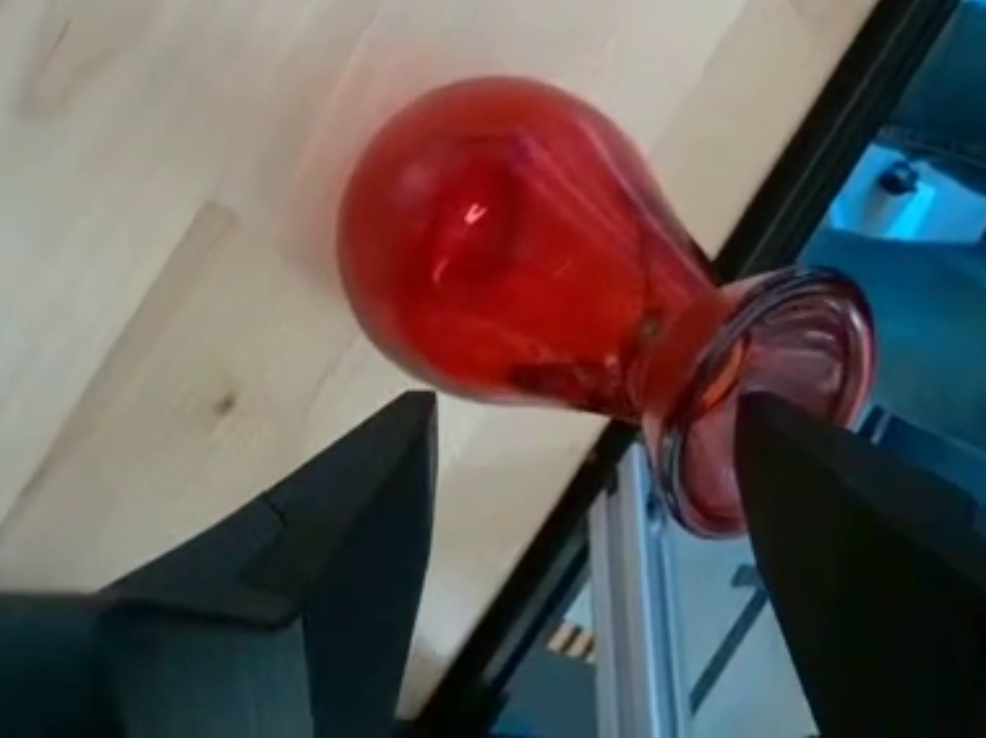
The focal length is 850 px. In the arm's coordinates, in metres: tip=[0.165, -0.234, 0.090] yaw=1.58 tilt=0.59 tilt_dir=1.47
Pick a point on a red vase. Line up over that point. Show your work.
Red vase: pixel (536, 295)
Going straight down, the gripper lands at: (307, 219)
Gap right in the image: about 0.014 m
Gap up in the image: about 0.003 m
Image right, in the arm's axes = (cos(yaw), sin(yaw)) = (cos(1.58), sin(1.58)) = (-0.009, 1.000)
Image up, in the arm's axes = (-sin(yaw), cos(yaw)) = (-1.000, -0.009)
Move = gap right * image right + gap up * image up = 0.014 * (-0.009, 1.000) + 0.003 * (-1.000, -0.009) = (-0.003, 0.014) m
New position = tip + move = (0.165, -0.234) + (-0.003, 0.014) = (0.162, -0.220) m
Length of the move = sqrt((-0.003)^2 + 0.014^2) = 0.014 m
Lined up already (within 0.02 m)? 0.014 < 0.02, so yes
